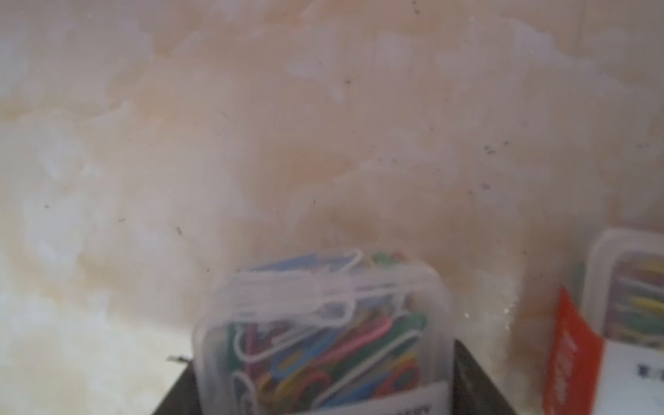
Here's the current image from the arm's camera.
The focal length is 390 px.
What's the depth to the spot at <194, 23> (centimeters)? approximately 10.8 cm
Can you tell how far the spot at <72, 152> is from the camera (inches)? approximately 5.0 in
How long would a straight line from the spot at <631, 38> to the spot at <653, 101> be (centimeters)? approximately 1.5 cm
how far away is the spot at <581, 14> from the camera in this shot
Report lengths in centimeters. approximately 8.9 cm
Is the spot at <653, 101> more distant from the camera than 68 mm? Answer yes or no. yes
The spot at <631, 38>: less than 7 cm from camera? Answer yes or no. no
